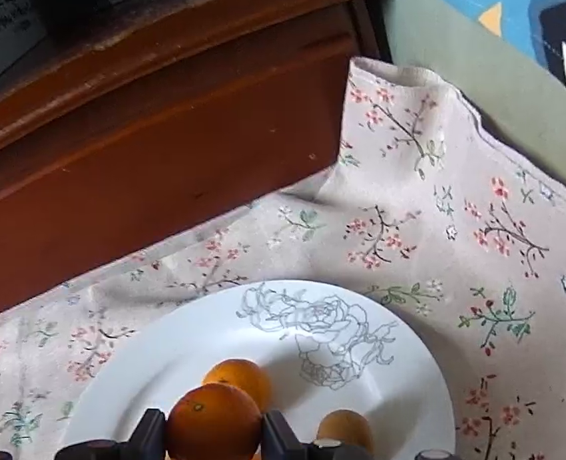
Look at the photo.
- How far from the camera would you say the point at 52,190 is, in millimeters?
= 317
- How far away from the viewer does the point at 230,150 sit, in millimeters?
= 340
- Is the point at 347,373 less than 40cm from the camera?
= yes
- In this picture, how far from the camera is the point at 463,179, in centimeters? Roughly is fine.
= 26
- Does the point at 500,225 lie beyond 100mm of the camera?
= yes
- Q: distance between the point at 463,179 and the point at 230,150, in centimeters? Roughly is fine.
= 16
